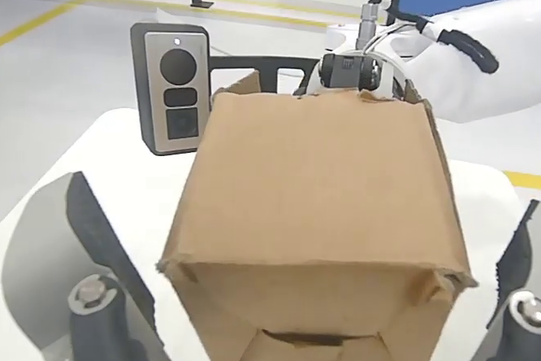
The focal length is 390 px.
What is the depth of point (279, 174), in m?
0.104
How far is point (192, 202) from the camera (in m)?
0.096
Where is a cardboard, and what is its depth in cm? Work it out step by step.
Location: (317, 264)
Opposite edges: (171, 228), (465, 246)
Span in the image = √((465 - 171)² + (246 - 228)²) = 295 px
True span ≈ 7.0 cm
Depth = focal length · true span / span in the image = 390 · 7.0 / 295 = 9.3 cm
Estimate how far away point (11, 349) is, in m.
0.286
